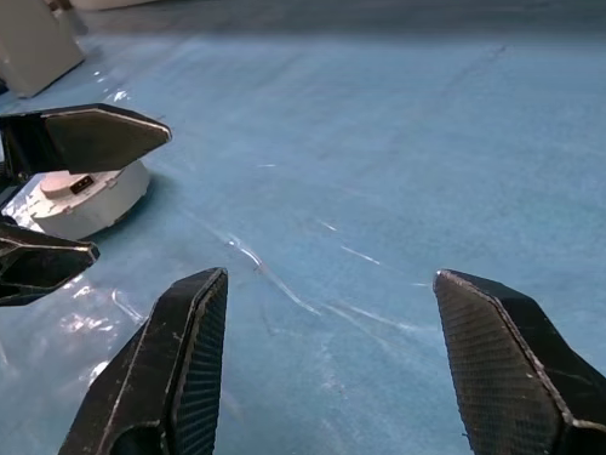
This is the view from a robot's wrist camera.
> Compared with the point at [278, 119], is the motor housing at [93, 195] farther from the camera? Reply YES or NO.
NO
> how much deeper in the frame is the point at [561, 78] than the point at [561, 443]
Around 24.4 cm
> Camera-to-point at [298, 215] range?
Around 28.8 cm
> Which object lies further away from the lens, the point at [257, 256] or the point at [307, 430]?
The point at [257, 256]
> Range to the point at [365, 243]?
Around 24.8 cm
> Determine the distance from the motor housing at [93, 195] to the point at [257, 256].
Around 13.7 cm
